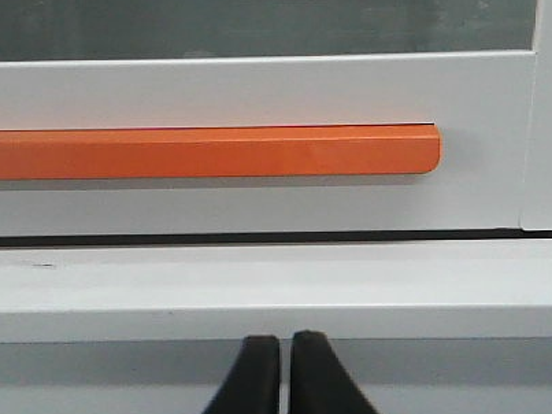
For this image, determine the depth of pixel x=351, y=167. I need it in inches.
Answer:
14.6 in
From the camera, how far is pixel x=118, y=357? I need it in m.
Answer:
0.382 m
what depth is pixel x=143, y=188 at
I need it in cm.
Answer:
39.1 cm
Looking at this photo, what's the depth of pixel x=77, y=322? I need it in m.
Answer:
0.359 m
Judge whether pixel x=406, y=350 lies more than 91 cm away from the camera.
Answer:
no
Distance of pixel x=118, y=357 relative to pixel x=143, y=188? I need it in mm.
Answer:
96 mm
